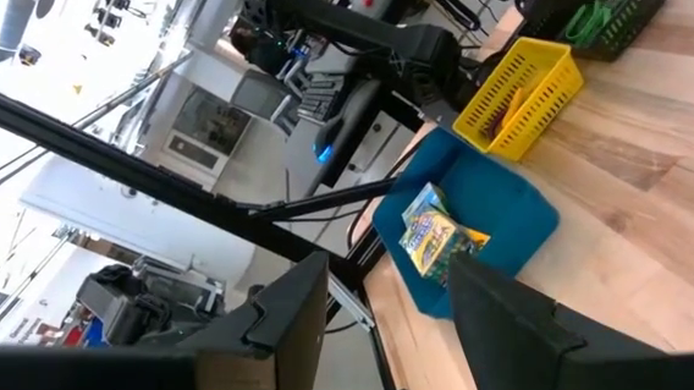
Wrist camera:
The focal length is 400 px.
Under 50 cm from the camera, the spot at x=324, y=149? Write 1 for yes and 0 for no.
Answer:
0
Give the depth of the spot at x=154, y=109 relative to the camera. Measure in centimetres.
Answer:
Roughly 447.4 cm from the viewpoint.
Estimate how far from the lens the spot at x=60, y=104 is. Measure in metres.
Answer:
Maybe 3.714 m.
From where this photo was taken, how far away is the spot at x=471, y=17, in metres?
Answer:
Estimated at 1.446 m.
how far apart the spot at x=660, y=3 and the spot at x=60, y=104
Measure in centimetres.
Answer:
Close to 451.3 cm.
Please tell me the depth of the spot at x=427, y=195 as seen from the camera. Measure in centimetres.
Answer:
61.1 cm or so.
